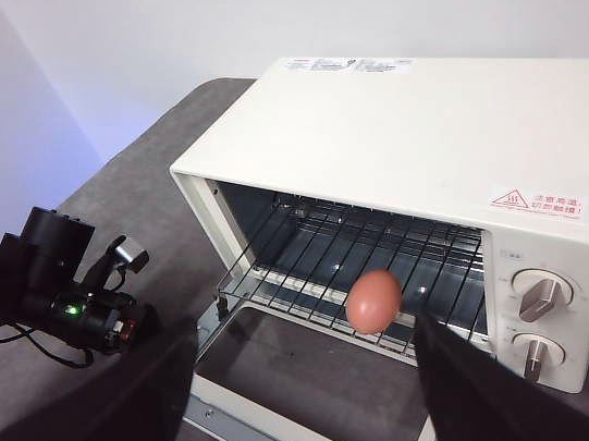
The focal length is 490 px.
- how far do I still have to push forward to be even with the red warning triangle sign
A: 0.191 metres
B: 0.394 metres
- A
- State the distance between the gripper fingertips and the oven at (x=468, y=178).
A: 0.710 metres
B: 0.422 metres
C: 0.250 metres
D: 0.149 metres
- C
- How far does the hand need to go straight ahead to be even with the egg?
A: 0.124 metres
B: 0.179 metres
C: 0.379 metres
D: 0.261 metres
- D
- Gripper needs to go left or right to reach the red warning triangle sign?
A: left
B: right
- B
- Right or left: which way to slide the gripper toward the egg?
A: right
B: left
- A
